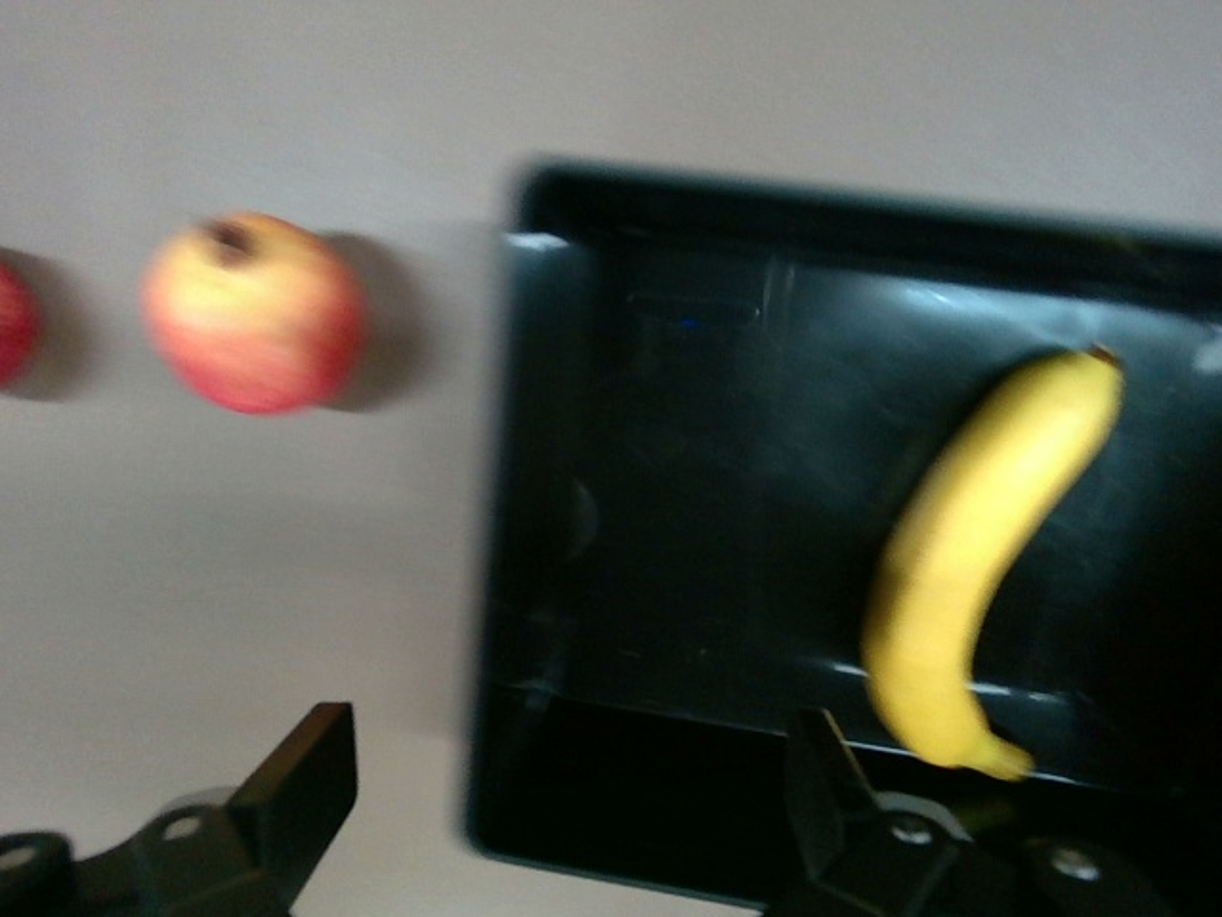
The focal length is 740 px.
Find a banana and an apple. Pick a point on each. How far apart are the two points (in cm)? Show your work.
Banana: at (1045, 421), depth ≈ 26.9 cm
Apple: at (252, 304), depth ≈ 26.2 cm
Offset across the image ≈ 28.9 cm
Depth offset = 26.9 − 26.2 = 0.7 cm
Straight-line distance = √(offset across the image² + depth offset²) = √(28.9² + 0.7²) = 28.9 cm
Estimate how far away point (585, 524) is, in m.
0.34
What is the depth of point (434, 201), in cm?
31.6
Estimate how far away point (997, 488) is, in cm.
27.4
